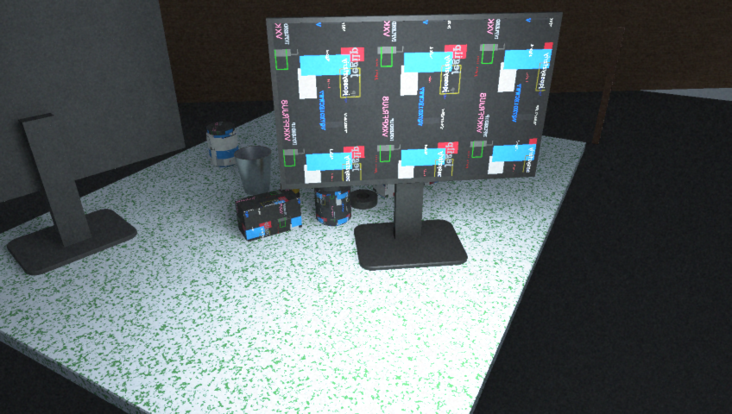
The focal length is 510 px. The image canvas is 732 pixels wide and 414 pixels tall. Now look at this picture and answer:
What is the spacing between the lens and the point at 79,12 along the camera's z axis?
963 millimetres

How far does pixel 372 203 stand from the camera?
4.004ft

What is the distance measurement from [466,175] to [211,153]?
760 mm

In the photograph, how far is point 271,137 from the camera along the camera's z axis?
1.645m

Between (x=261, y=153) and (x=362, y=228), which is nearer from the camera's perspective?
(x=362, y=228)

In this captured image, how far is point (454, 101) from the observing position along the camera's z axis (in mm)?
936

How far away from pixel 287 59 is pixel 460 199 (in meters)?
0.586

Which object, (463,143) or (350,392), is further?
(463,143)

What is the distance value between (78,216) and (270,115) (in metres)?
0.894

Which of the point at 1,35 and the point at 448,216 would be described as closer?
the point at 1,35

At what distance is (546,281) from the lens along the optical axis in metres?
2.251

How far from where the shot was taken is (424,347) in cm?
81.7

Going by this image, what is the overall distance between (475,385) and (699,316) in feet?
5.772

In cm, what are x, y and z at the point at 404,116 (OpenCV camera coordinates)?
(7.1, -16.6, 94.0)

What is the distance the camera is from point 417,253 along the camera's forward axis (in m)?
1.037

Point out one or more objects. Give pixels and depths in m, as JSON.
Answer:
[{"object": "jar", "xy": [222, 143], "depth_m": 1.402}, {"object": "monitor", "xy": [79, 114], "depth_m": 1.022}]

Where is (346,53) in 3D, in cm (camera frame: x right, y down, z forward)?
(-3.3, -26.3, 87.4)

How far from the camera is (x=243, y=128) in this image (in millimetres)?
1725
